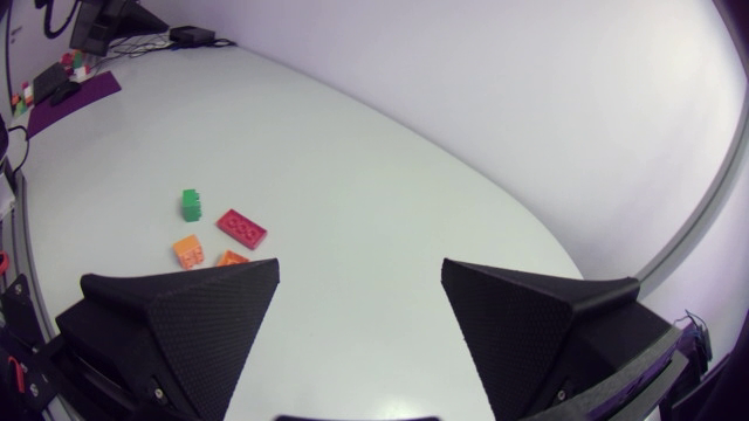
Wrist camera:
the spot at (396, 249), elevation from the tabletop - 0 cm.
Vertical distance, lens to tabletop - 29 cm.
